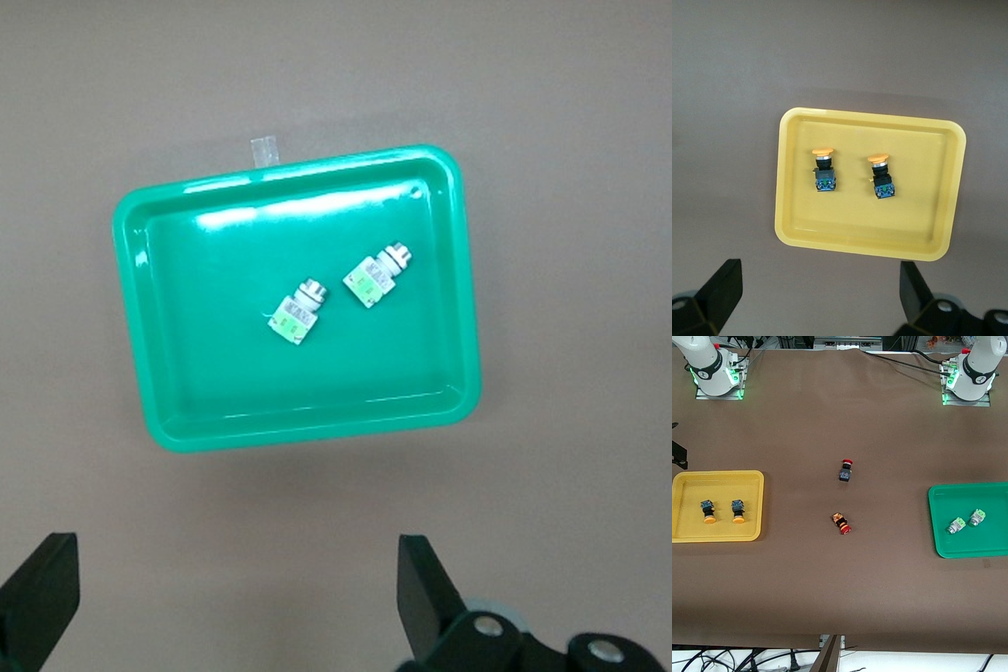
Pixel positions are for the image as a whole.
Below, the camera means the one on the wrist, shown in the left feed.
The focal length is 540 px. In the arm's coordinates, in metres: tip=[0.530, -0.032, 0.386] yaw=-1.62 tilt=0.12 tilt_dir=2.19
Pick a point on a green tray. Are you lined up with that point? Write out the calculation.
Green tray: at (244, 252)
Spot straight below the gripper: (302, 340)
Gap right in the image ~ -0.056 m
Gap up in the image ~ 0.088 m
Image right, in the arm's axes = (cos(yaw), sin(yaw)) = (cos(-1.62), sin(-1.62)) = (-0.049, -0.999)
Image up, in the arm's axes = (-sin(yaw), cos(yaw)) = (0.999, -0.049)
Move = gap right * image right + gap up * image up = -0.056 * (-0.049, -0.999) + 0.088 * (0.999, -0.049) = (0.091, 0.052) m
Target = tip + move = (0.530, -0.032) + (0.091, 0.052) = (0.621, 0.020) m
Distance to move = sqrt(0.091**2 + 0.052**2) = 0.105 m
Lined up (within 0.02 m)? 0.105 >= 0.02, so no
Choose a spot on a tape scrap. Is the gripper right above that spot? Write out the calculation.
Tape scrap: at (266, 146)
Spot straight below the gripper: (302, 340)
Gap right in the image ~ -0.031 m
Gap up in the image ~ 0.190 m
Image right, in the arm's axes = (cos(yaw), sin(yaw)) = (cos(-1.62), sin(-1.62)) = (-0.049, -0.999)
Image up, in the arm's axes = (-sin(yaw), cos(yaw)) = (0.999, -0.049)
Move = gap right * image right + gap up * image up = -0.031 * (-0.049, -0.999) + 0.190 * (0.999, -0.049) = (0.191, 0.022) m
Target = tip + move = (0.530, -0.032) + (0.191, 0.022) = (0.721, -0.010) m
Distance to move = sqrt(0.191**2 + 0.022**2) = 0.192 m
Lined up (within 0.02 m)? 0.192 >= 0.02, so no
